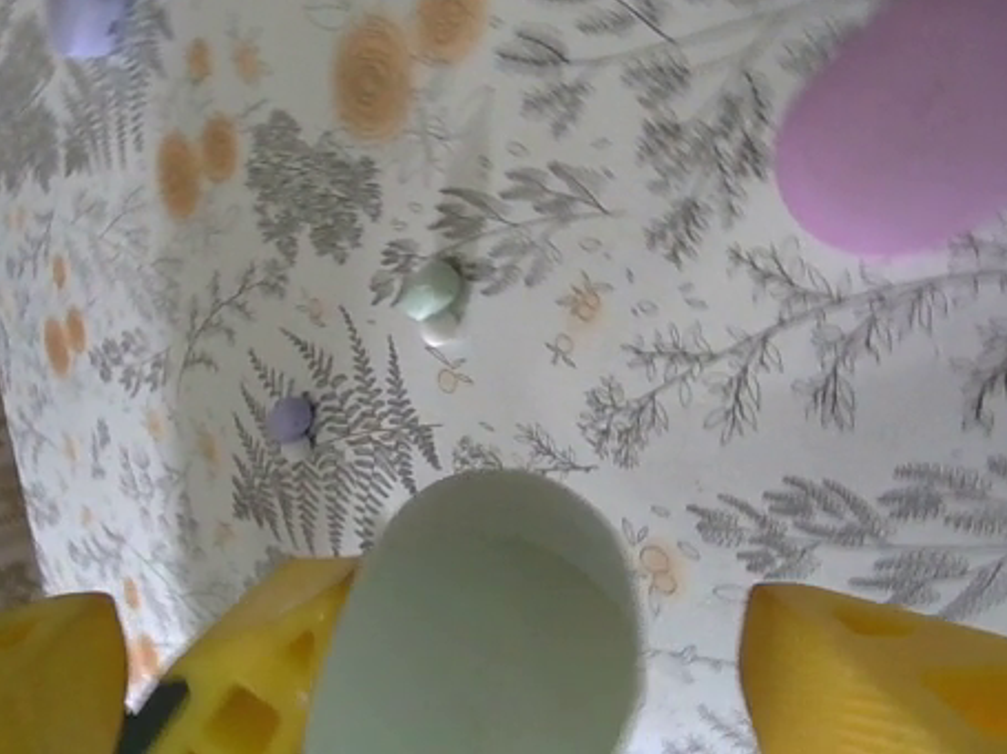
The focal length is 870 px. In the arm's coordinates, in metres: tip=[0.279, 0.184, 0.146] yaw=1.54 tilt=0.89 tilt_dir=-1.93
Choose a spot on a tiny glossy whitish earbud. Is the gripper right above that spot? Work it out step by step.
Tiny glossy whitish earbud: at (428, 290)
Where the gripper would land: (532, 581)
Error right in the image ≈ -0.135 m
Error up in the image ≈ 0.007 m
Image right, in the arm's axes = (cos(yaw), sin(yaw)) = (cos(1.54), sin(1.54)) = (0.031, 1.000)
Image up, in the arm's axes = (-sin(yaw), cos(yaw)) = (-1.000, 0.031)
Move = error right × image right + error up × image up = -0.135 × (0.031, 1.000) + 0.007 × (-1.000, 0.031) = (-0.011, -0.135) m
New position = tip + move = (0.279, 0.184) + (-0.011, -0.135) = (0.268, 0.049) m
Length of the move = √((-0.011)² + (-0.135)²) = 0.135 m
Lined up (within 0.02 m)? 0.135 ≥ 0.02, so no
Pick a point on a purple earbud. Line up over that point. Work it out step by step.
Purple earbud: at (286, 421)
Where the gripper would land: (532, 581)
Error right in the image ≈ -0.220 m
Error up in the image ≈ -0.056 m (measured in the arm's xy plane; from this camera angle, the point appears above the landing spot)
Image right, in the arm's axes = (cos(yaw), sin(yaw)) = (cos(1.54), sin(1.54)) = (0.031, 1.000)
Image up, in the arm's axes = (-sin(yaw), cos(yaw)) = (-1.000, 0.031)
Move = error right × image right + error up × image up = -0.220 × (0.031, 1.000) + (-0.056) × (-1.000, 0.031) = (0.049, -0.222) m
New position = tip + move = (0.279, 0.184) + (0.049, -0.222) = (0.328, -0.038) m
Length of the move = √(0.049² + (-0.222)²) = 0.227 m
Already lined up (within 0.02 m)? 0.227 ≥ 0.02, so no
